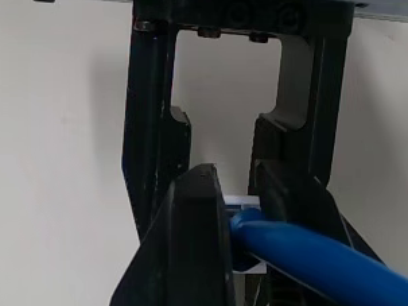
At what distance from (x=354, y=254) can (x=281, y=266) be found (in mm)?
10

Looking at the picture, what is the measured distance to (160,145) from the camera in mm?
115

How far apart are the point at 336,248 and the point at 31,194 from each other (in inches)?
4.91

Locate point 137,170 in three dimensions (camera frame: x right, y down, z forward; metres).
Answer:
(-0.015, 0.004, 0.117)

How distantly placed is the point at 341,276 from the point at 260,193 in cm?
2.8

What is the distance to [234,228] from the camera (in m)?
0.080

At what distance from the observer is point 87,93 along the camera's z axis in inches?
7.14

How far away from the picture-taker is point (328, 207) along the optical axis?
78mm

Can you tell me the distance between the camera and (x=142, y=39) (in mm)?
111

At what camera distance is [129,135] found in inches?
4.57

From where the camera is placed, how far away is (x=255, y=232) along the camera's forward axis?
0.246ft

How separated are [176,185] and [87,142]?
0.098 m

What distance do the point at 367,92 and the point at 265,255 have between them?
0.145 meters

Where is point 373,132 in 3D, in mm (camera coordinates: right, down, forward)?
(62, -8, 195)

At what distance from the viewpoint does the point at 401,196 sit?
0.609 feet

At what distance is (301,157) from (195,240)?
0.186ft

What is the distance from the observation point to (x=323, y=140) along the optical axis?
120 millimetres

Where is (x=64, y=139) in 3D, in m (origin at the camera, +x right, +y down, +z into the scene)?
(-0.046, -0.005, 0.175)
